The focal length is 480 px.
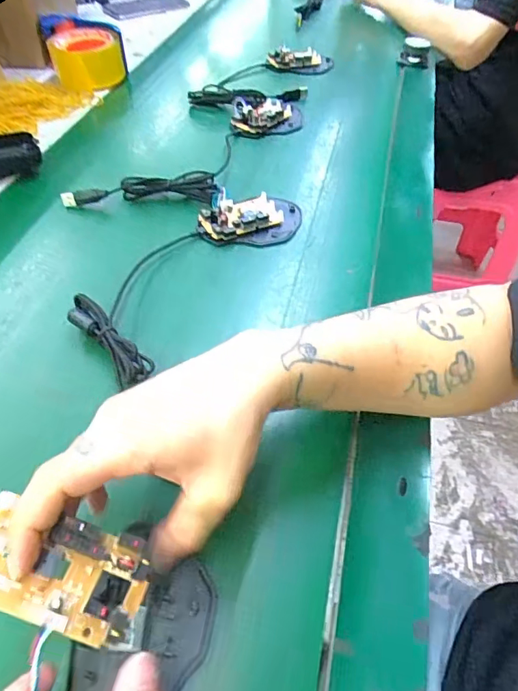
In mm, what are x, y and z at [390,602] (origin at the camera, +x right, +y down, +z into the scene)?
(76, 148, 279)

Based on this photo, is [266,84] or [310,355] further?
[266,84]

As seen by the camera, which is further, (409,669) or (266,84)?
(266,84)

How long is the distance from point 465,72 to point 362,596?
96.5 centimetres

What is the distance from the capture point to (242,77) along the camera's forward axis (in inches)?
31.94

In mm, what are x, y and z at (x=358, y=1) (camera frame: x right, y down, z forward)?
(209, -722, 1019)

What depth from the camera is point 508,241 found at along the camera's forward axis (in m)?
1.30

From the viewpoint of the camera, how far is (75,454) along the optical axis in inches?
8.60

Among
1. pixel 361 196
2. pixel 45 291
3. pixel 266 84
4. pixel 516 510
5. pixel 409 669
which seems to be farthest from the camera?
pixel 516 510

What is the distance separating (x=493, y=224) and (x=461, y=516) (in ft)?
3.26

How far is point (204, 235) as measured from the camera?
48.4 centimetres

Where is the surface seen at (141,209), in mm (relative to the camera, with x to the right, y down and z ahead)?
(-131, -152, 540)

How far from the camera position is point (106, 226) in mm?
554

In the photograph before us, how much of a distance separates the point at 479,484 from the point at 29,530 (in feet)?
3.79

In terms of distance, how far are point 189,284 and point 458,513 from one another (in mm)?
946

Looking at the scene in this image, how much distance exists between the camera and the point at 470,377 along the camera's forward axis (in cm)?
31.4

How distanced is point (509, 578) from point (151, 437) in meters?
1.08

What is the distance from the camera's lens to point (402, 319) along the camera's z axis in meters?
0.32

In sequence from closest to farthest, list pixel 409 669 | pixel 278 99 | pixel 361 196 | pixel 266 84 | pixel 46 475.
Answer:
pixel 46 475
pixel 409 669
pixel 361 196
pixel 278 99
pixel 266 84

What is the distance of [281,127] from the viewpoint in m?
0.65

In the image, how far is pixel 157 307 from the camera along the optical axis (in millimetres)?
423

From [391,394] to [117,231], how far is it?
0.39m

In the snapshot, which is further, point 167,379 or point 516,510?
point 516,510
